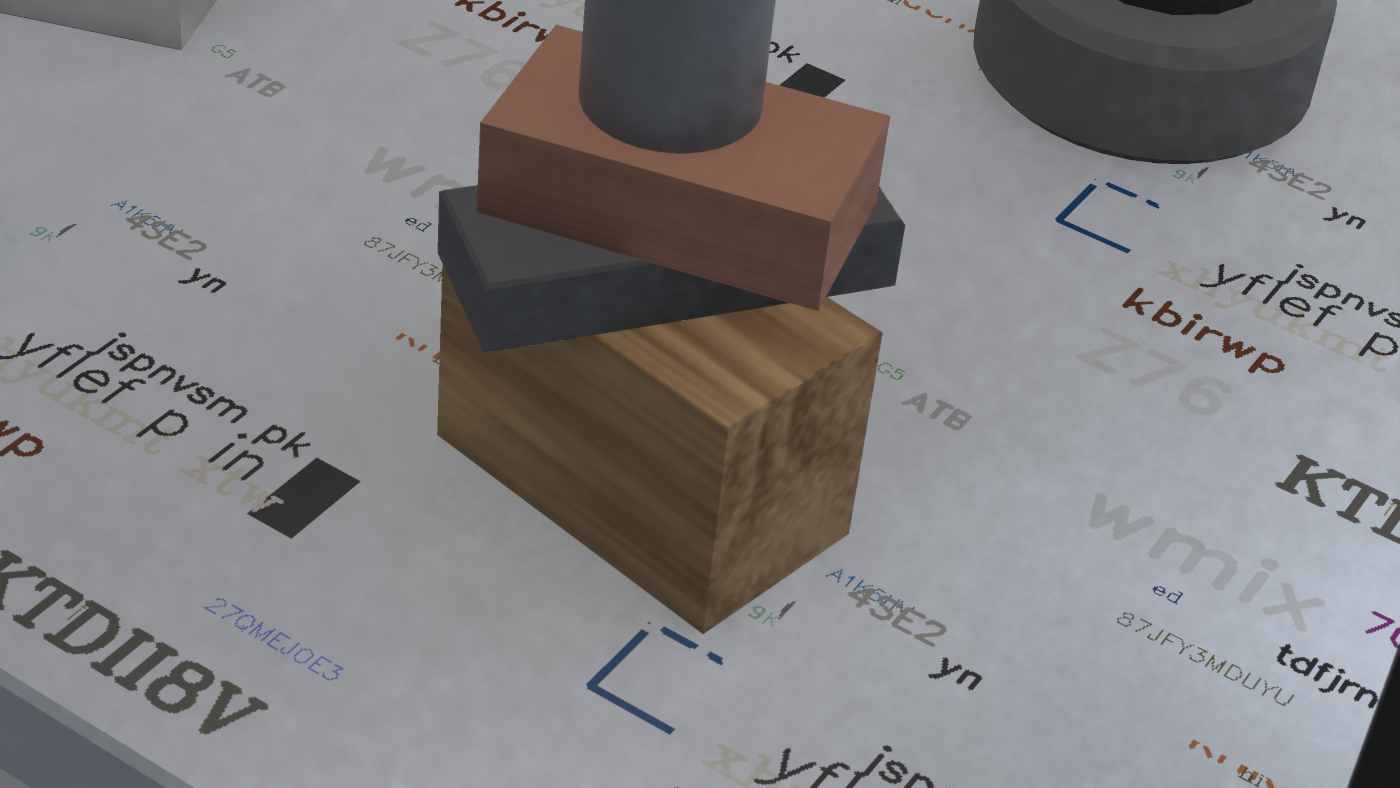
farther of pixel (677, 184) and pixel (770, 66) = pixel (770, 66)
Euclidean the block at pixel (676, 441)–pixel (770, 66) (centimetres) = 21
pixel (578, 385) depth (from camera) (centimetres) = 54
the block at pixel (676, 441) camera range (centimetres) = 52
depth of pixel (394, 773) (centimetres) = 51
